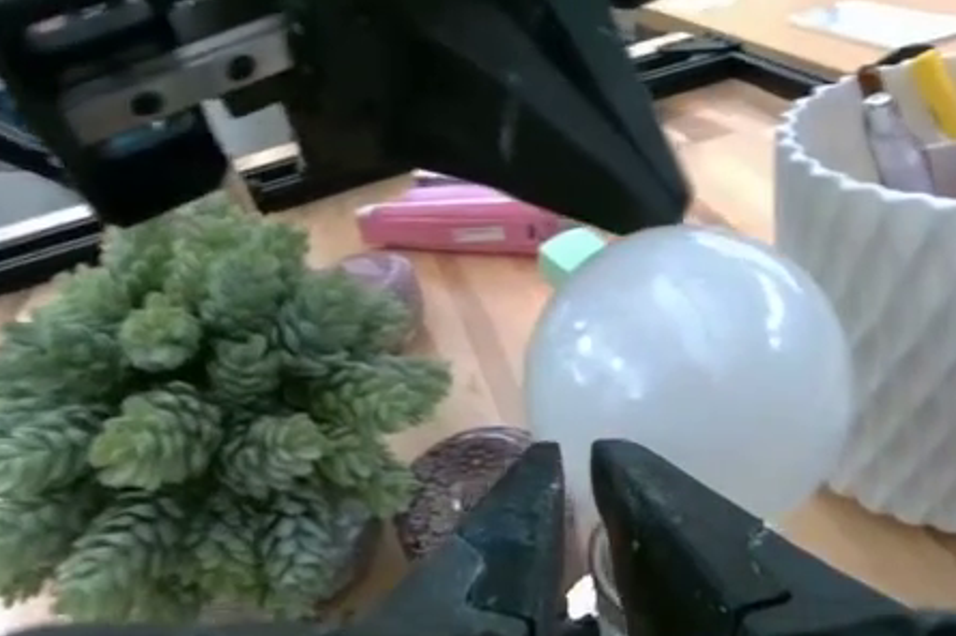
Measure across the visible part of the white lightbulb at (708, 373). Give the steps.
Physical size ≈ 5.8 cm
Edges: (526, 388), (847, 362)
Size in pixels = √((847 − 526)² + (388 − 362)²) = 322 px
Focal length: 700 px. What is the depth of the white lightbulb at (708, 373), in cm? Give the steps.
Depth = focal length × physical size ÷ size in pixels = 700 × 5.8 ÷ 322 = 12.6 cm
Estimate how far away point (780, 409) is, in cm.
11.9
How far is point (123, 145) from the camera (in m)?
0.150
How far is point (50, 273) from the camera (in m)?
0.549
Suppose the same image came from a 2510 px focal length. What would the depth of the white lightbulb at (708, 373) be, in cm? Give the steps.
Depth = focal length × physical size ÷ size in pixels = 2510 × 5.8 ÷ 322 = 45.2 cm
